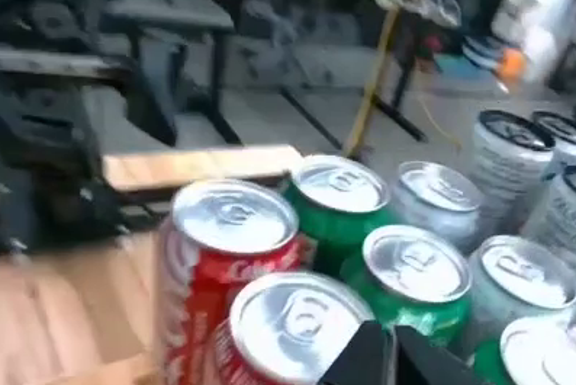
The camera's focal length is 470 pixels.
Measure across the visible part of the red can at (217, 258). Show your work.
Actual size ≈ 9.7 cm
Edges: (155, 354), (263, 189)
Size in pixels = √((263 − 155)² + (354 − 189)²) = 197 px
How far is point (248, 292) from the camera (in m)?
0.173
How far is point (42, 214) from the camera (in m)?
0.533
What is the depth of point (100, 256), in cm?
55.2
